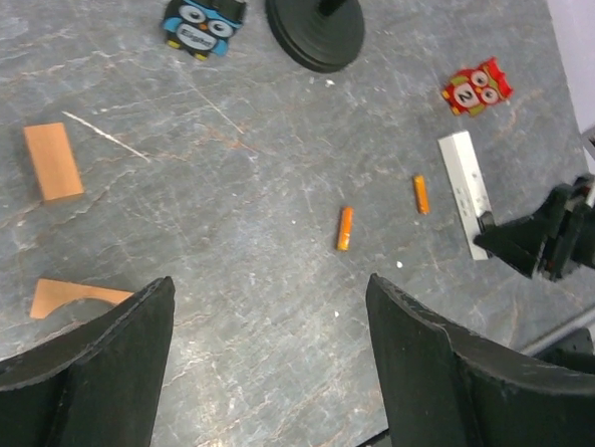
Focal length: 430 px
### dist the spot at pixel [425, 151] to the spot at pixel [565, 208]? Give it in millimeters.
160mm or so.

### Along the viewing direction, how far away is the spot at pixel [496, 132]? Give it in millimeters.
The spot at pixel [496, 132] sits about 596mm away.

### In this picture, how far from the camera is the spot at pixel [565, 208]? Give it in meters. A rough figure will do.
0.41m from the camera.

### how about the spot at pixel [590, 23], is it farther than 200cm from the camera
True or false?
false

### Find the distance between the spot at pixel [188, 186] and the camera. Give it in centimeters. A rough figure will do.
Somewhere near 35cm.

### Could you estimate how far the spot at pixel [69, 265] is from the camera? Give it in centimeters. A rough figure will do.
30cm from the camera.

